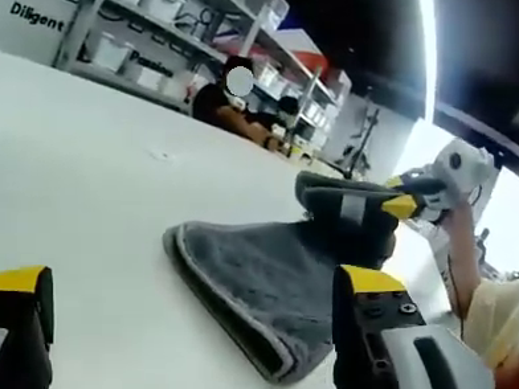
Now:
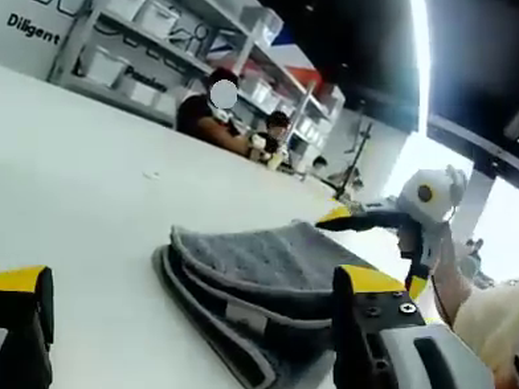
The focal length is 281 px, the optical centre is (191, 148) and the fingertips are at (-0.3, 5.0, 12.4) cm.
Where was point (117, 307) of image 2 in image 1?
[127, 295]
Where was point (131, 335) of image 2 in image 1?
[142, 324]
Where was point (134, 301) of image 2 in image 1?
[144, 290]
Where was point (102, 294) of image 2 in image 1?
[111, 281]
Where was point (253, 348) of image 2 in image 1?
[271, 334]
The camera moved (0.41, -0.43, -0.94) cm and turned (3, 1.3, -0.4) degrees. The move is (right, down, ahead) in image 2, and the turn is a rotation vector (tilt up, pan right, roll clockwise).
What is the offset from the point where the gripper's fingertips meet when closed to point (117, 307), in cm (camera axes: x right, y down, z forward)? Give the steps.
In image 1: (127, 295)
Lens distortion: too large to triangulate
Depth by eye ≈ 15.4 cm
Right of the camera ≈ -4.7 cm
Down from the camera ≈ 10.2 cm
Offset = (right, down, depth) - fingertips = (-4.7, 10.2, 15.4) - (-0.3, 5.0, 12.4) = (-4.4, 5.2, 3.0) cm
Between the fingers? no
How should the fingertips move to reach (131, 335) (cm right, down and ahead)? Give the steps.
In image 1: (142, 324)
Lens distortion: too large to triangulate
Depth by eye ≈ 13.7 cm
Right of the camera ≈ -3.5 cm
Down from the camera ≈ 11.1 cm
Offset = (right, down, depth) - fingertips = (-3.5, 11.1, 13.7) - (-0.3, 5.0, 12.4) = (-3.2, 6.1, 1.3) cm
Between the fingers? no
